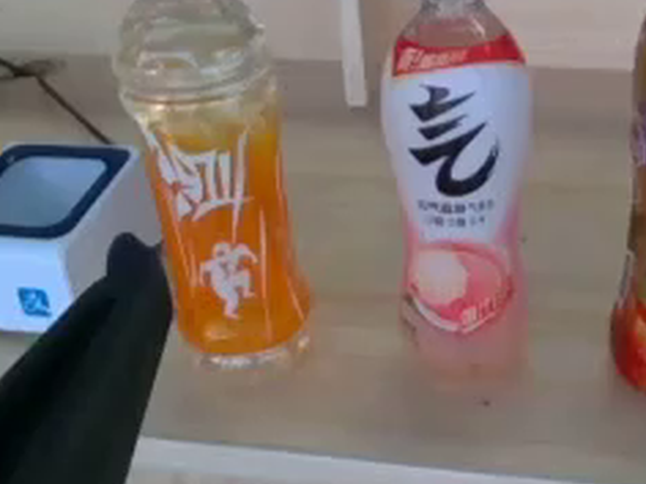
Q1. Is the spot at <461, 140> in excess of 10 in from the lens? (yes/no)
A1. yes

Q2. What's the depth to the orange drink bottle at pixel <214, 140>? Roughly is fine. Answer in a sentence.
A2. The orange drink bottle at pixel <214, 140> sits 39 cm from the camera.

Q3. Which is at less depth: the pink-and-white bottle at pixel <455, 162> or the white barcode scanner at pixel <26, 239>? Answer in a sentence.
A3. Of the pink-and-white bottle at pixel <455, 162> and the white barcode scanner at pixel <26, 239>, nearest the camera position is the pink-and-white bottle.

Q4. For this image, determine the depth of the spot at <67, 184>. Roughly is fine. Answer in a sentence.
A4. The distance from the camera to the spot at <67, 184> is 55 cm.

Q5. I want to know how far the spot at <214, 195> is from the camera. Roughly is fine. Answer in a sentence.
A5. Seen from the camera, the spot at <214, 195> lies at a depth of 40 cm.

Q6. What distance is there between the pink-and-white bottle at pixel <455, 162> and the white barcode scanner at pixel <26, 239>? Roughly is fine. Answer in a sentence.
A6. The real-world distance between the pink-and-white bottle at pixel <455, 162> and the white barcode scanner at pixel <26, 239> is approximately 25 cm.

